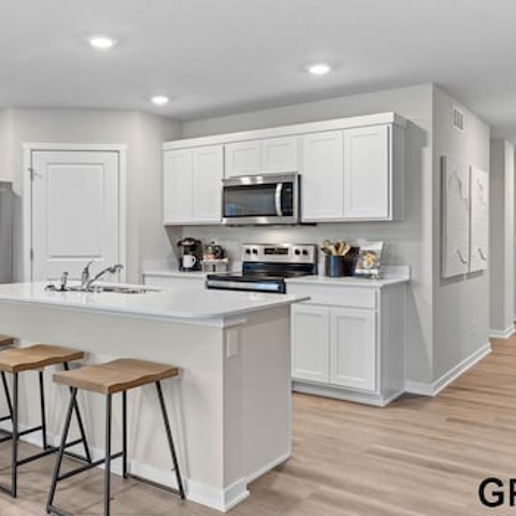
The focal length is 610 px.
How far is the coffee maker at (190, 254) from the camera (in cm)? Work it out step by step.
Opposite edges: (189, 237), (189, 271)
Physical span: about 34.0 cm
Span in pixels = 271 - 237 = 34 px
Distance from the camera = focal length * physical span / span in pixels = 610 * 34.0 / 34 = 610.0 cm
